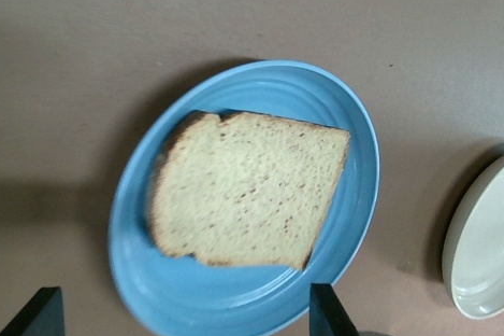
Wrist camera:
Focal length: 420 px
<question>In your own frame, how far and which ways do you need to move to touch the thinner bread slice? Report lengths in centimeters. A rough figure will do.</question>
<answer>3 cm to the right, 2 cm up, 11 cm forward.</answer>
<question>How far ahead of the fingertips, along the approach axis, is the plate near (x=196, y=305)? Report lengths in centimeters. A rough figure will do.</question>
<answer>About 11 cm.</answer>
